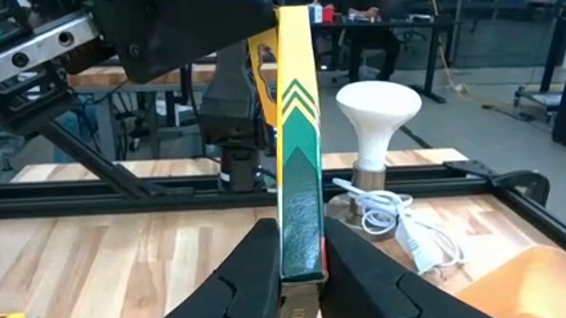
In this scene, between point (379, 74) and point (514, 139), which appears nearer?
point (514, 139)

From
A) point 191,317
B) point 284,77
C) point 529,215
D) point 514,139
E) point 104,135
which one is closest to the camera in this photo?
point 191,317

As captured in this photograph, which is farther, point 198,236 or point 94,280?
point 198,236

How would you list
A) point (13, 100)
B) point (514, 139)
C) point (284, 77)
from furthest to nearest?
point (514, 139) → point (13, 100) → point (284, 77)

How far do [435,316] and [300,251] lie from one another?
0.110 feet

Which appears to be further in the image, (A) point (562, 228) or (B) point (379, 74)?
(B) point (379, 74)

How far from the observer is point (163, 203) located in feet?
1.87

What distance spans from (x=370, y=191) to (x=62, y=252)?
14.37 inches

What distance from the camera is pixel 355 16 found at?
399.1 centimetres

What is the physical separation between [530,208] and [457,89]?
432.7 cm

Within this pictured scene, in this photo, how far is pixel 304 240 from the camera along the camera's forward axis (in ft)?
0.30

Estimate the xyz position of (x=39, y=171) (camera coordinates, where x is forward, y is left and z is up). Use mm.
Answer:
(668, 389, -20)

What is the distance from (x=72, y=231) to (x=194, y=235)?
154mm

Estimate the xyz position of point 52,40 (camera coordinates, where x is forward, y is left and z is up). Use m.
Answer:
(0.172, 0.094, 0.048)

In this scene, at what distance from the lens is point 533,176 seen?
0.62 meters

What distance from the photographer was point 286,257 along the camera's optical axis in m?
0.09

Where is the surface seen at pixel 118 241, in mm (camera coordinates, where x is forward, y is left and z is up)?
(503, 196, -98)

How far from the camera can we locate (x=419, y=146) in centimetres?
313.2

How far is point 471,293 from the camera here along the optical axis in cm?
33.8

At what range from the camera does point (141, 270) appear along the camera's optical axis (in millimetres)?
453

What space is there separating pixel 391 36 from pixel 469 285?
4252mm

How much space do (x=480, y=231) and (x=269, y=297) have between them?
54.1cm

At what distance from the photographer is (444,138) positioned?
328.2 cm
